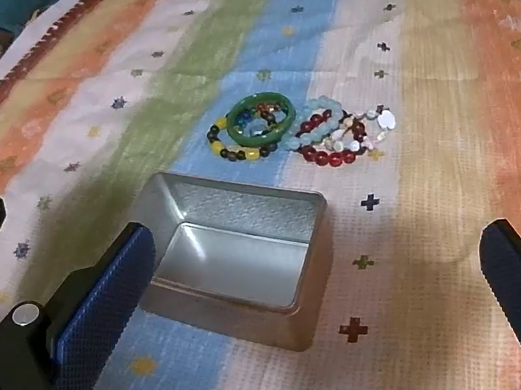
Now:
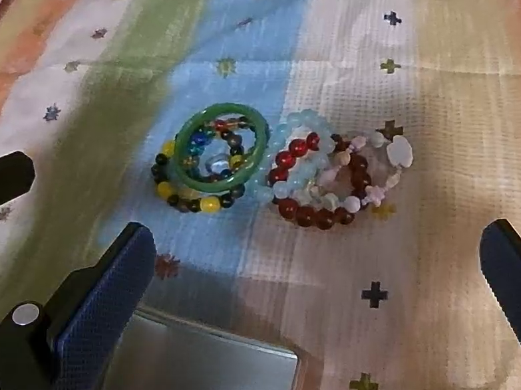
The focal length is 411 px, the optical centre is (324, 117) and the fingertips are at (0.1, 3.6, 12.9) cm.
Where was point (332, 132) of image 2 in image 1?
[341, 109]
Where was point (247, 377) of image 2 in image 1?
[275, 257]
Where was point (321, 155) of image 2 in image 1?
[333, 122]
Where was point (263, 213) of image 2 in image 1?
[291, 158]
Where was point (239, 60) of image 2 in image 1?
[274, 71]
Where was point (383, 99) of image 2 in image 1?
[376, 93]
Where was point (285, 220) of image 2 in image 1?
[307, 162]
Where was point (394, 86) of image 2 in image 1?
[384, 86]
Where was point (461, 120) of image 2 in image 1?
[430, 106]
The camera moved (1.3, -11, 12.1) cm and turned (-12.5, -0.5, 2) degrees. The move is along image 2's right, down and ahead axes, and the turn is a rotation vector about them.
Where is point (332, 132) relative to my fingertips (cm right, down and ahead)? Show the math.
Same point in image 1: (341, 109)
Lens distortion: small
Without the rotation = (341, 109) rotated by (12.5, 0.5, -2) degrees = (343, 17)
Parallax in y = 17 − 132 = -115 px
Pixels from centre = 17 − 117 = -100 px
Depth = (focal length × move down − pixels from centre × move ahead) / parallax = (411 × (-11) − (-100) × 12.1) / (-115) = (-4521 − (-1210)) / (-115) = -3311 / (-115) = 28.8 cm
Right of the camera = (x − centre x) × depth / focal length = (332 − 324) × 28.8 / 411 = 0.6 cm
Down from the camera = (y − centre y) × depth / focal length = (132 − 117) × 28.8 / 411 = 1.1 cm
Offset = (right, down, depth) − fingertips = (0.6, 1.1, 28.8) − (0.1, 3.6, 12.9) = (0.5, -2.5, 15.9) cm
Between the fingers? no
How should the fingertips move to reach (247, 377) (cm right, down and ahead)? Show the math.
Same point in image 1: (275, 257)
Lens distortion: too large to triangulate
Estimated depth ≈ 20.3 cm
Right of the camera ≈ -4.5 cm
Down from the camera ≈ 15.3 cm
Offset = (right, down, depth) − fingertips = (-4.5, 15.3, 20.3) − (0.1, 3.6, 12.9) = (-4.6, 11.7, 7.4) cm
Between the fingers? no
